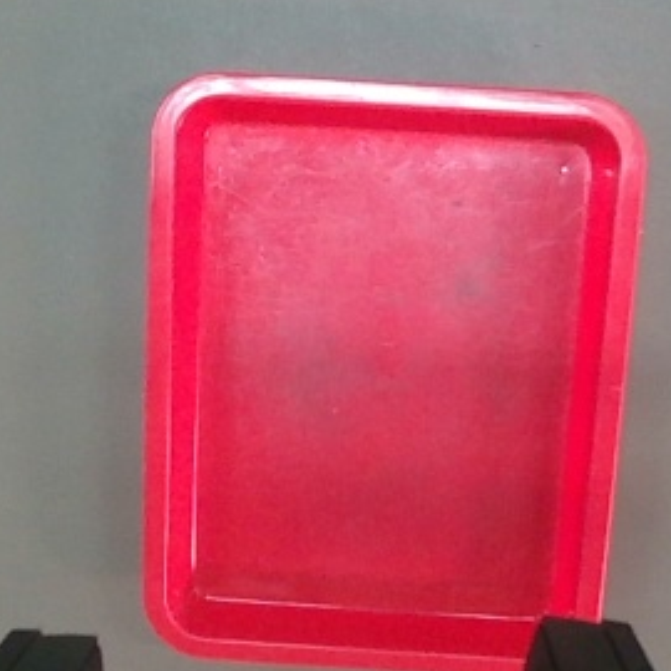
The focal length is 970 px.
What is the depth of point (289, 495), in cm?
57.5
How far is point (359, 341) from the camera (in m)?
0.56
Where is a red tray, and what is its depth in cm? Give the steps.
Location: (393, 267)
Edges: (366, 668), (403, 85)
Apparent size = sqrt((403 - 366)^2 + (668 - 85)^2) = 584 px
Actual size ≈ 33.2 cm
Distance = focal length * actual size / apparent size = 970 * 33.2 / 584 = 55.1 cm
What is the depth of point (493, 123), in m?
0.53
